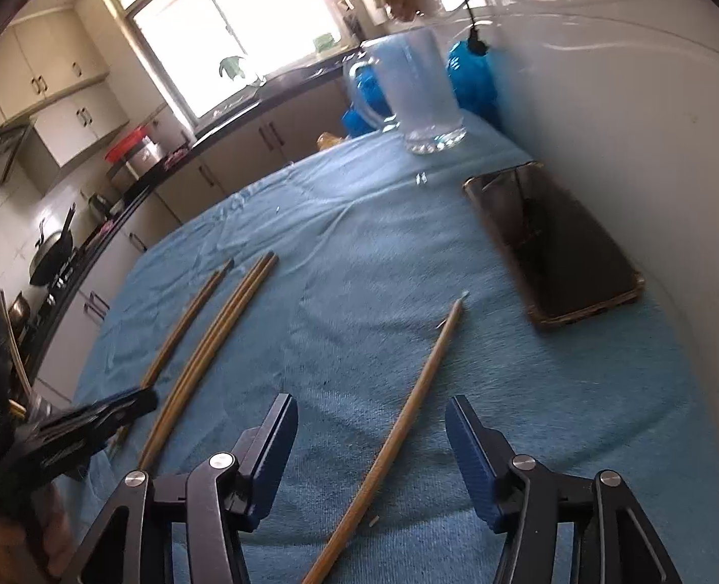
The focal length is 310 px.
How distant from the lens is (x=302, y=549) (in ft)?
0.373

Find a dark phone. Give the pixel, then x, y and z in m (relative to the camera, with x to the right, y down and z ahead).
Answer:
[553,248], at (0.121, -0.030, 0.167)

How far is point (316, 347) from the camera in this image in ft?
0.657

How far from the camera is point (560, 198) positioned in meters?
0.189

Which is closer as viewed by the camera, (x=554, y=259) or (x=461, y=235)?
(x=554, y=259)

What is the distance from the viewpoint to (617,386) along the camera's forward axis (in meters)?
0.107

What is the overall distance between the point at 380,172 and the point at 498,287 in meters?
0.214

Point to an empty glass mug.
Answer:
(422, 96)

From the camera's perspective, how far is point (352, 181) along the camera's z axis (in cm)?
34.1

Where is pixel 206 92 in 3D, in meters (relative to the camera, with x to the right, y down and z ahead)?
(-0.983, -1.305, 1.516)

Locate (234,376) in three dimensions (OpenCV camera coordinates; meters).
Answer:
(-0.094, 0.061, 0.213)

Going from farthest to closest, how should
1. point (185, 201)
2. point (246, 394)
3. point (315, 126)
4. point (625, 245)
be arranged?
point (185, 201) → point (315, 126) → point (625, 245) → point (246, 394)

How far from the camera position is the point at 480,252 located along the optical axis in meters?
0.199

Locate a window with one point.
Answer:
(234, 35)

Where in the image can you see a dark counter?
[275,91]

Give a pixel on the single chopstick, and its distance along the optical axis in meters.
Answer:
(417, 390), 0.150 meters

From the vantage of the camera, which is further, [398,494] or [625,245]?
[625,245]

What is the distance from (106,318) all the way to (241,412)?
475 millimetres

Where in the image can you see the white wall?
(655, 147)

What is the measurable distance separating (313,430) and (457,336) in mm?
96

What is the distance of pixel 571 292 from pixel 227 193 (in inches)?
62.11

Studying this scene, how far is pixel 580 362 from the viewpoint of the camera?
0.410 feet

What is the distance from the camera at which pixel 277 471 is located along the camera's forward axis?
82 millimetres
